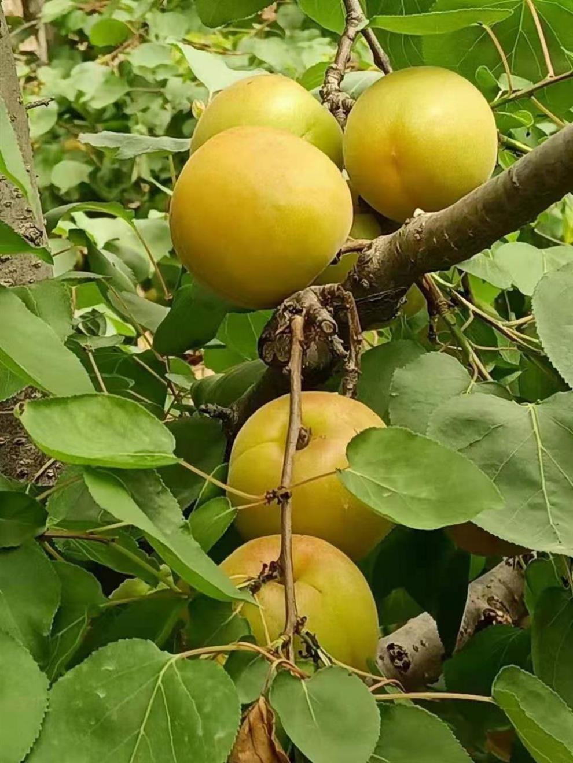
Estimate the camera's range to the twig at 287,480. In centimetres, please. 39.2 cm
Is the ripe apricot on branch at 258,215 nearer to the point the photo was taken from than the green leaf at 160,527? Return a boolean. false
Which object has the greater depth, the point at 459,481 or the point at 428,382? the point at 428,382
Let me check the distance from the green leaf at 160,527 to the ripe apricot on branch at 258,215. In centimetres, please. 11.5 cm
